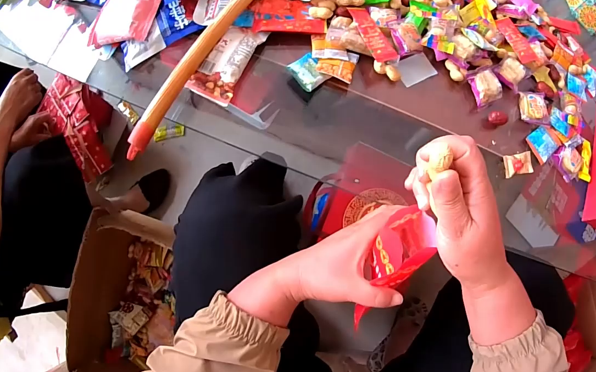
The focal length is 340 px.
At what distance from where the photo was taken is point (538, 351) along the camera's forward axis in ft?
0.767

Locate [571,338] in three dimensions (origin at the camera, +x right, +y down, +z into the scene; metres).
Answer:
(0.734, 0.451, 0.650)

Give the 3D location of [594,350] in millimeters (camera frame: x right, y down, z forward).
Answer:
(800, 497, 599)

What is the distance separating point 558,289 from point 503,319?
242mm

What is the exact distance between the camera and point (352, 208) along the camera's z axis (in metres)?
0.617

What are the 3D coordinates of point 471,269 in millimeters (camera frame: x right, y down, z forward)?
(136, 69, 240)

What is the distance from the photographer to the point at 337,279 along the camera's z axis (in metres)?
0.310

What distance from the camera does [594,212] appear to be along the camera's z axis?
379 mm

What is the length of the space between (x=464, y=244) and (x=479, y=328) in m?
0.109

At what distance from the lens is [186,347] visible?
31.6 centimetres

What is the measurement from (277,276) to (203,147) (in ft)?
2.272

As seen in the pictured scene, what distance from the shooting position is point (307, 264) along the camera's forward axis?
0.325 metres

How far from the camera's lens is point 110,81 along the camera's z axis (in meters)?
0.962

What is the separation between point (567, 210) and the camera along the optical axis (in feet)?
2.933

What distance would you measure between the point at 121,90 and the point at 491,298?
1104 mm

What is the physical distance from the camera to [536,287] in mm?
389
